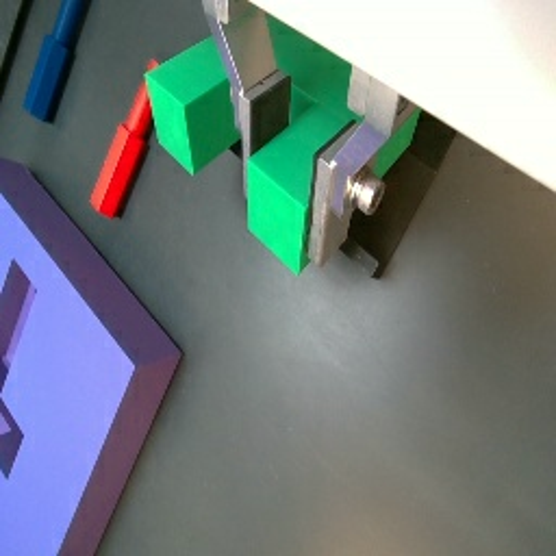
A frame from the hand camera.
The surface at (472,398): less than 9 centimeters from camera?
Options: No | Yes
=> No
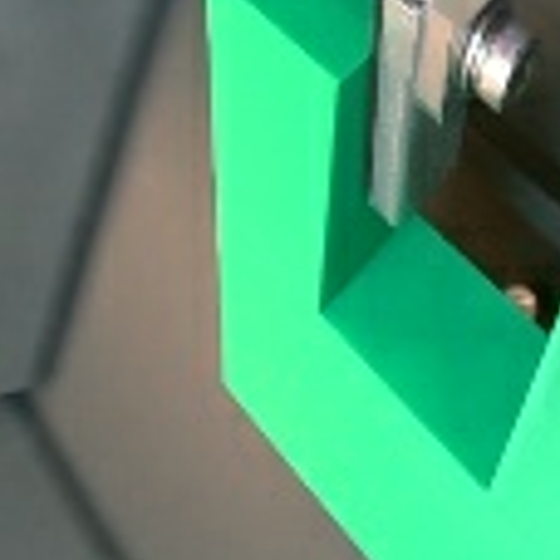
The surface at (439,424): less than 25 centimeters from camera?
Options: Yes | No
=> Yes
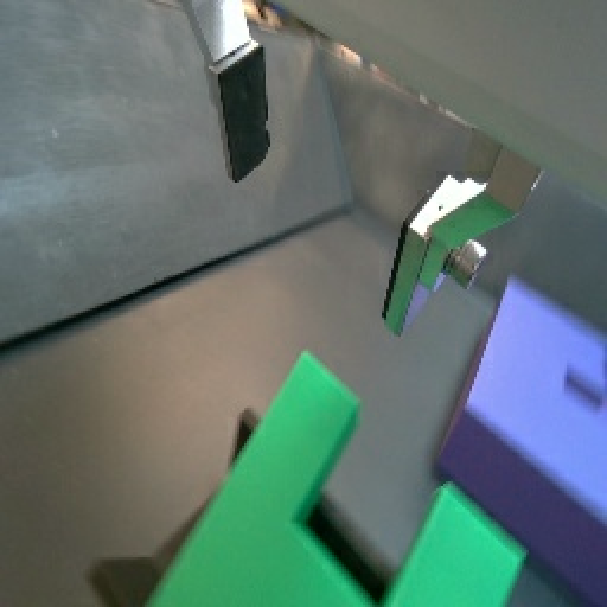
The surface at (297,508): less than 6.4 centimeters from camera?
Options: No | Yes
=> No
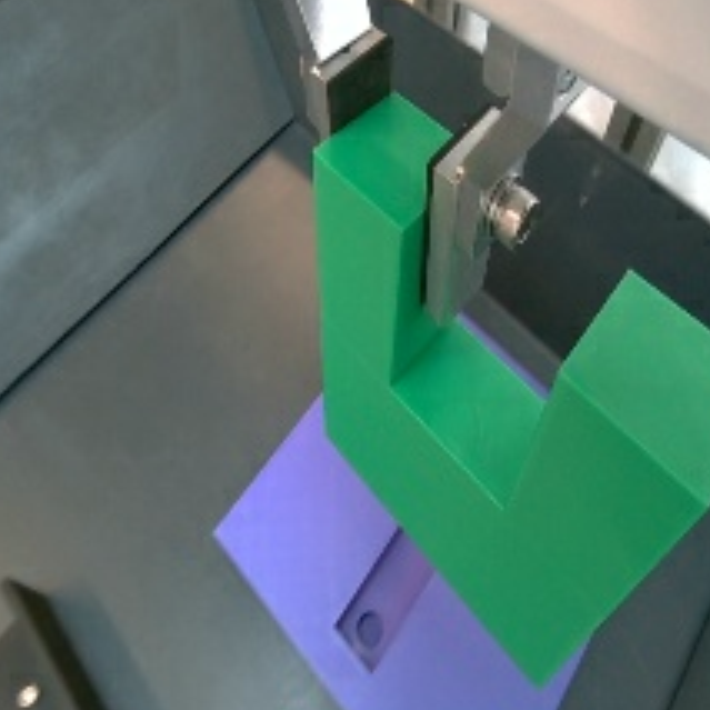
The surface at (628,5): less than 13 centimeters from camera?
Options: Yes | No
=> Yes
